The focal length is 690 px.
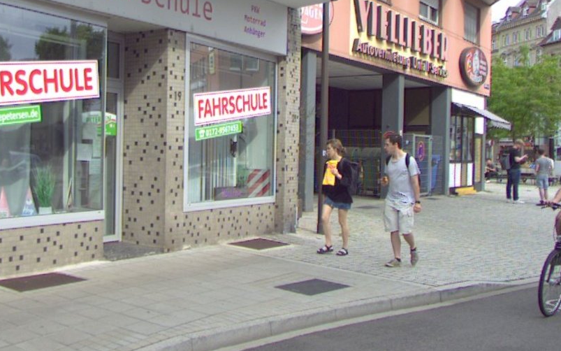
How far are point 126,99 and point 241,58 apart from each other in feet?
10.9

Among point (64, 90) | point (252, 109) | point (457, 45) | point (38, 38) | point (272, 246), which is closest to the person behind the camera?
point (64, 90)

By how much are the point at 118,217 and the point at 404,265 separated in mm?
3896

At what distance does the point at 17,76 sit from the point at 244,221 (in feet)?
16.4

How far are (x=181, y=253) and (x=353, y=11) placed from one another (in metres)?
10.1

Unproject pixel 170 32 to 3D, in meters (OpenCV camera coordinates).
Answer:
(-1.47, -1.86, 9.26)

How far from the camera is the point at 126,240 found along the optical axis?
31.4 feet

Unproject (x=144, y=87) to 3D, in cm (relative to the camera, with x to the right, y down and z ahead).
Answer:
(-187, -118, 946)

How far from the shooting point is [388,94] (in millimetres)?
21047

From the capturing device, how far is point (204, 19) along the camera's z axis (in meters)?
9.84

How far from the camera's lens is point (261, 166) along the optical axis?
12.2 meters

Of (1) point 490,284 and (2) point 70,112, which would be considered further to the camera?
(1) point 490,284

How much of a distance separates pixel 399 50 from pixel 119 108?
11942 millimetres

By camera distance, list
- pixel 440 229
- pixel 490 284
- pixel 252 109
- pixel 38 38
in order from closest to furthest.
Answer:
pixel 38 38
pixel 490 284
pixel 252 109
pixel 440 229

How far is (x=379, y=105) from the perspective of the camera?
2593 cm

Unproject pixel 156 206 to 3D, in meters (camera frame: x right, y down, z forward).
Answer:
(-1.70, 0.41, 9.42)

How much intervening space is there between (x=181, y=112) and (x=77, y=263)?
8.61ft

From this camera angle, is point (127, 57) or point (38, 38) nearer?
point (38, 38)

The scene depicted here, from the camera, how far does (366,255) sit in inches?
407

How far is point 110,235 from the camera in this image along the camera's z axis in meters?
9.45

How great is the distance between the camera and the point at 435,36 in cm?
2254

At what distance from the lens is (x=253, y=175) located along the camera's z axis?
12.2 metres

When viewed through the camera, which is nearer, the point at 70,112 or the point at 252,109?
the point at 70,112
